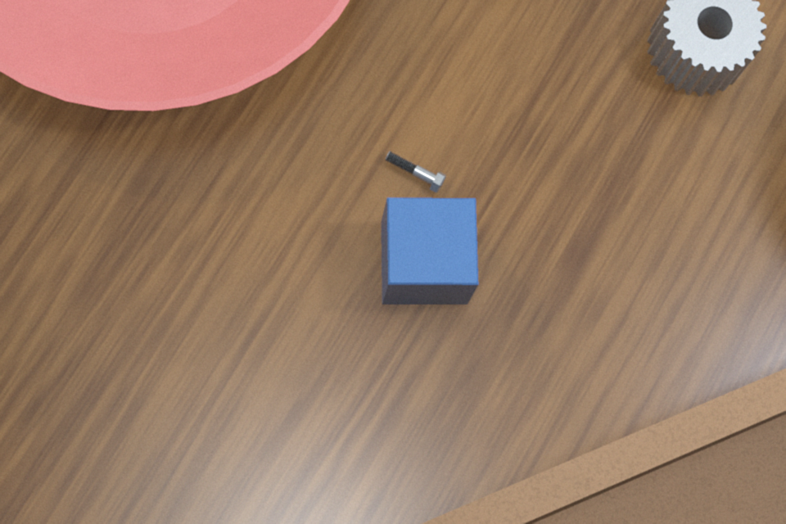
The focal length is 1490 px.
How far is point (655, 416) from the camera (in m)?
0.488
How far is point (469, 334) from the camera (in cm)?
49.0
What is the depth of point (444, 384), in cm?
48.5
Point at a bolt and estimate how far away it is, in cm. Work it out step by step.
Pixel: (417, 171)
Opposite edges: (386, 156), (441, 183)
Apparent span = √((441 − 386)² + (183 − 156)²) = 61 px
Actual span ≈ 2.1 cm
Distance = focal length × actual span ÷ apparent span = 1490 × 2.1 ÷ 61 = 51.3 cm
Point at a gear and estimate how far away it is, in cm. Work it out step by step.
Pixel: (700, 53)
Opposite edges: (649, 48), (761, 48)
Apparent span = 761 − 649 = 112 px
Actual span ≈ 3.8 cm
Distance = focal length × actual span ÷ apparent span = 1490 × 3.8 ÷ 112 = 50.6 cm
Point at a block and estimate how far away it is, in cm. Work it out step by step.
Pixel: (429, 250)
Opposite edges: (381, 250), (476, 250)
Apparent span = 476 − 381 = 95 px
Actual span ≈ 3.0 cm
Distance = focal length × actual span ÷ apparent span = 1490 × 3.0 ÷ 95 = 47.1 cm
